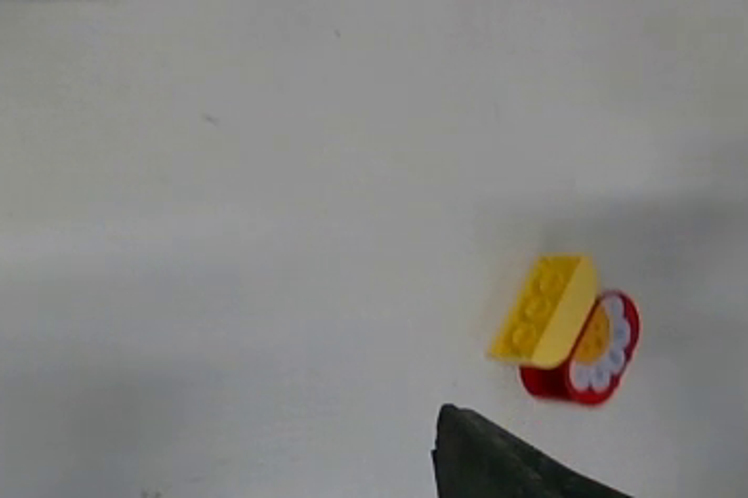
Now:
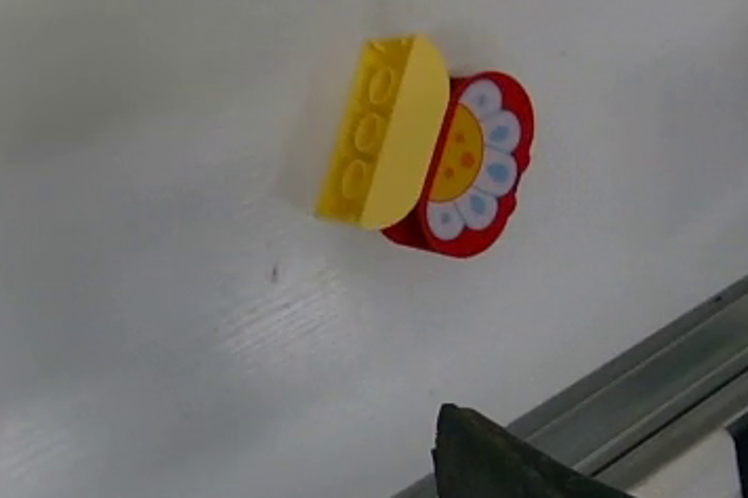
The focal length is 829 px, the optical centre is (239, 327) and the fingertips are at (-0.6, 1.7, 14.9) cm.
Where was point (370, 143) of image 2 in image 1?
[540, 314]
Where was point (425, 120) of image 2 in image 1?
[579, 308]
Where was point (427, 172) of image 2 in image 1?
[575, 341]
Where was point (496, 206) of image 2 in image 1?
[609, 380]
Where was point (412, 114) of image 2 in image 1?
[572, 302]
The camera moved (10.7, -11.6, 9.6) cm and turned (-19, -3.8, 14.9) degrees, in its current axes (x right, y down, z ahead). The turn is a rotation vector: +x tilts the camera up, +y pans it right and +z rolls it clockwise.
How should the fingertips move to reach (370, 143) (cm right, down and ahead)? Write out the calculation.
Same point in image 1: (540, 314)
Lens distortion: small
With the camera's turn undone = (540, 314) rotated by (19, 3.8, -14.9) degrees = (578, -71)
Parallax in y = -71 - 143 = -214 px
Pixels from centre = -71 - 327 = -398 px
Depth = (focal length * move down - pixels from centre * move ahead) / parallax = (829 * (-11.6) - (-398) * 9.6) / (-214) = (-9616.4 - (-3820.8)) / (-214) = -5795.6 / (-214) = 27.1 cm
Right of the camera = (x - centre x) * depth / focal length = (370 - 239) * 27.1 / 829 = 4.3 cm
Down from the camera = (y - centre y) * depth / focal length = (143 - 327) * 27.1 / 829 = -6.0 cm
From the fingertips = (right, down, depth) - fingertips = (4.3, -6.0, 27.1) - (-0.6, 1.7, 14.9) = (4.9, -7.7, 12.2) cm
Between the fingers? no
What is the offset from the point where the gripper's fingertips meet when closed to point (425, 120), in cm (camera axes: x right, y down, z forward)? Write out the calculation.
Same point in image 1: (579, 308)
Lens distortion: small
With the camera's turn undone = (579, 308) rotated by (19, 3.8, -14.9) degrees = (621, -91)
Parallax in y = -91 - 120 = -211 px
Pixels from centre = -91 - 327 = -418 px
Depth = (focal length * move down - pixels from centre * move ahead) / parallax = (829 * (-11.6) - (-418) * 9.6) / (-211) = (-9616.4 - (-4012.8)) / (-211) = -5603.6 / (-211) = 26.6 cm
Right of the camera = (x - centre x) * depth / focal length = (425 - 239) * 26.6 / 829 = 6.0 cm
Down from the camera = (y - centre y) * depth / focal length = (120 - 327) * 26.6 / 829 = -6.6 cm
From the fingertips = (right, down, depth) - fingertips = (6.0, -6.6, 26.6) - (-0.6, 1.7, 14.9) = (6.6, -8.3, 11.7) cm
Between the fingers? no
